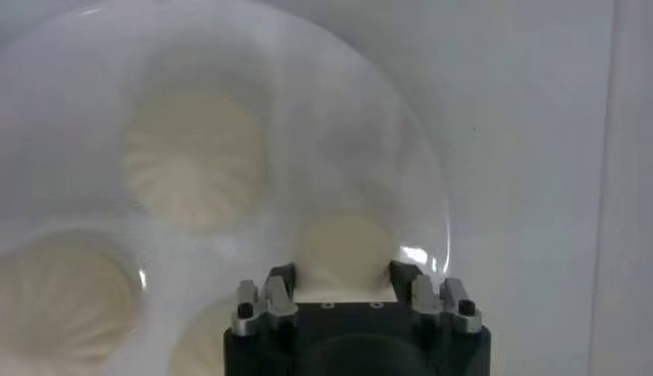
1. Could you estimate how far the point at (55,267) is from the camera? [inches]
7.5
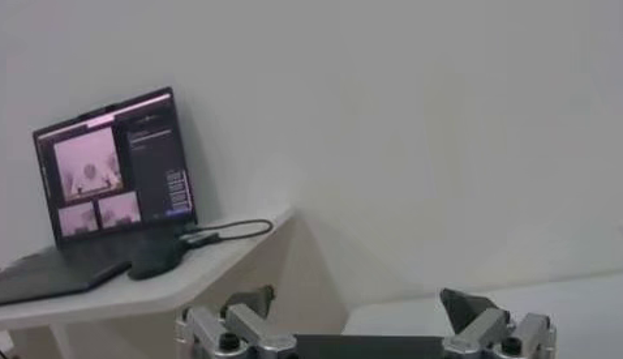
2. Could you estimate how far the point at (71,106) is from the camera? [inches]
35.1
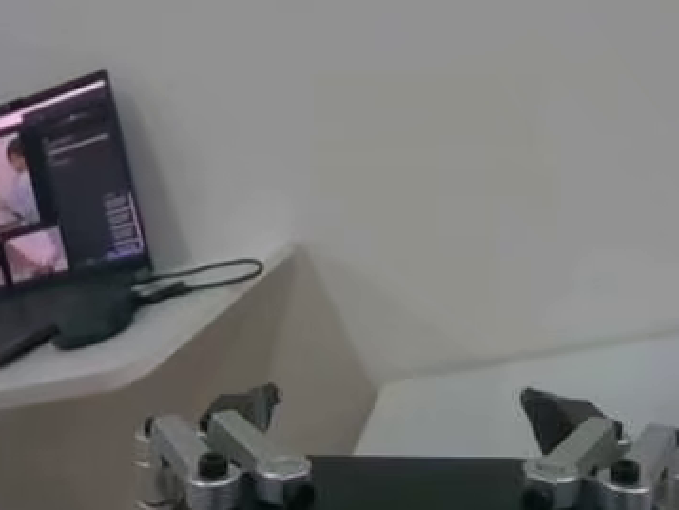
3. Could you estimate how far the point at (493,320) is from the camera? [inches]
28.5
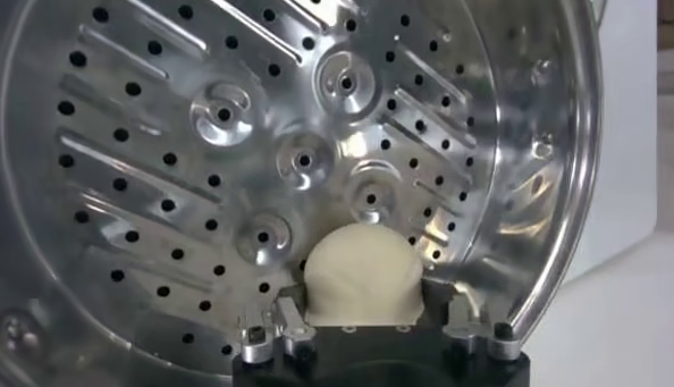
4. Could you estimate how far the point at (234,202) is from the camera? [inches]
8.5
